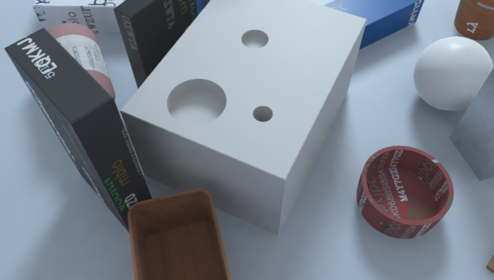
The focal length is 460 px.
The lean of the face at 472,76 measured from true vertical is 43°.
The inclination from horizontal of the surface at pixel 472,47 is 10°.
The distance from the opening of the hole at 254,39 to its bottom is 0.6 cm.
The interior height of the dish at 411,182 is 2.3 cm.
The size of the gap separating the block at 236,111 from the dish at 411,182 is 3.5 cm.
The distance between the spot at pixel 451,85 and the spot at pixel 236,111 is 16.6 cm.
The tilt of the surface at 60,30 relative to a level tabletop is 2°.
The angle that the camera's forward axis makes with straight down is 34°.
